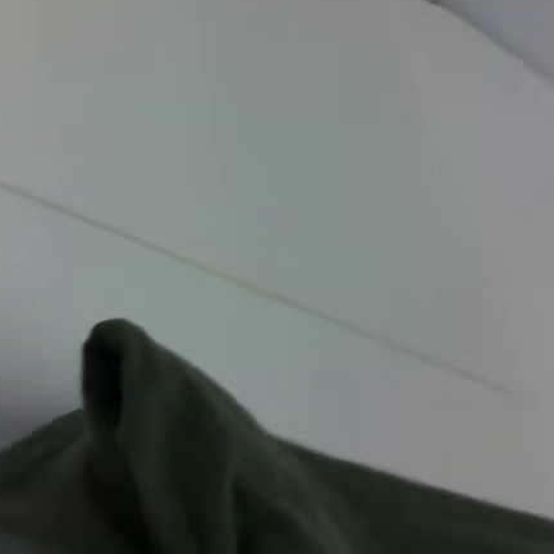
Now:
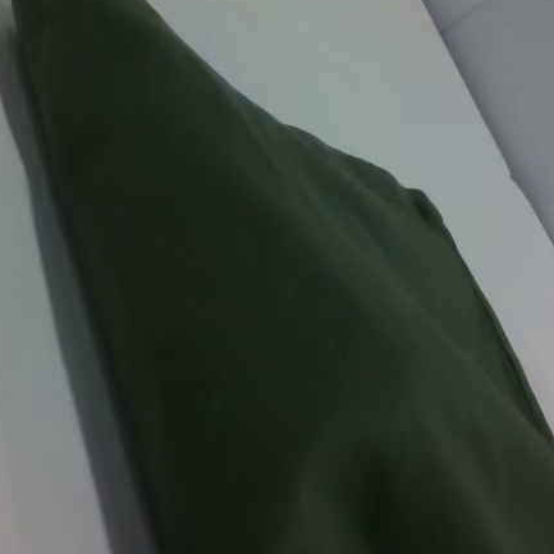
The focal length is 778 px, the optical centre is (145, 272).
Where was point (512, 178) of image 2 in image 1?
out of view
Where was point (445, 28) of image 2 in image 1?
out of view
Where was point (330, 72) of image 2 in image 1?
out of view
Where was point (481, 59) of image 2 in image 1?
out of view
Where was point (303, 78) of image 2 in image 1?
out of view
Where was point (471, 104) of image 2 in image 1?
out of view
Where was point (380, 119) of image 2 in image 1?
out of view
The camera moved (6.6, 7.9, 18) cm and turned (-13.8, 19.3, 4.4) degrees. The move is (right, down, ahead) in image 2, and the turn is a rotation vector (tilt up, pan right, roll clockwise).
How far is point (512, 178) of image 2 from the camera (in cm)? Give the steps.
Same point in image 1: out of view, so can't triangulate
Depth ≈ 74.6 cm
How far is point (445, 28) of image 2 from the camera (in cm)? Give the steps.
Same point in image 1: out of view, so can't triangulate
Depth ≈ 83.8 cm
